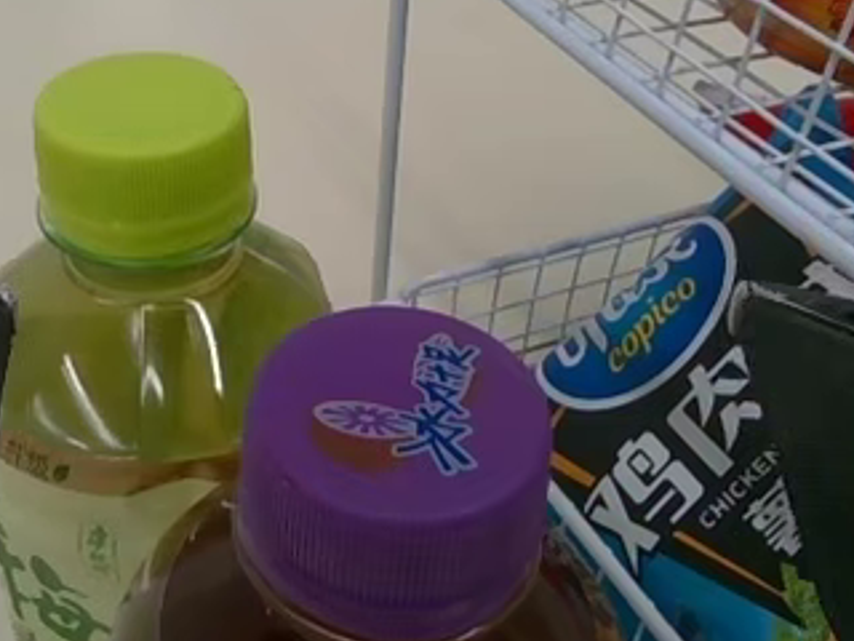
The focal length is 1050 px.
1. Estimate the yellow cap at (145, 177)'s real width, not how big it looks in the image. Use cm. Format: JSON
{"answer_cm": 2.8}
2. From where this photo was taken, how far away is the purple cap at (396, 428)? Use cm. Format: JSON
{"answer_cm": 9.6}
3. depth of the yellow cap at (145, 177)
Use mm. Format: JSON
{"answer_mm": 134}
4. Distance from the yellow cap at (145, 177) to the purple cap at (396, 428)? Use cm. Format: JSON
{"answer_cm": 5.3}
